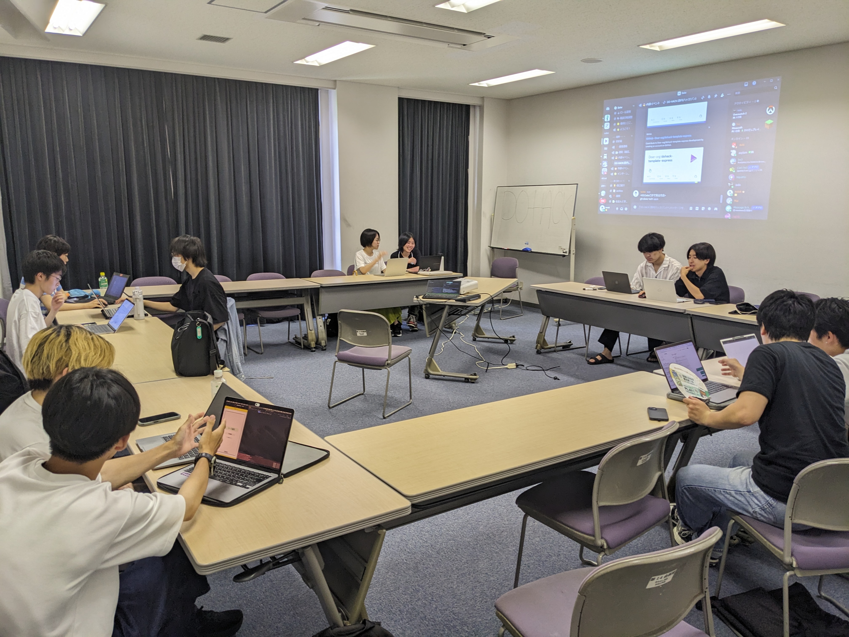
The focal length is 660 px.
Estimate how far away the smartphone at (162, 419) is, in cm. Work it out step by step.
Edges: (137, 423), (180, 414)
Physical span across the view ~ 17.5 cm
Apparent span = sqrt((180 - 137)**2 + (423 - 414)**2) = 44 px
Depth = focal length * physical span / apparent span = 660 * 17.5 / 44 = 262.5 cm
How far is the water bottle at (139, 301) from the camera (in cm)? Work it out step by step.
Edges: (137, 287), (139, 319)
Physical span across the view ~ 23.9 cm
Apparent span = sqrt((139 - 137)**2 + (319 - 287)**2) = 32 px
Depth = focal length * physical span / apparent span = 660 * 23.9 / 32 = 492.9 cm
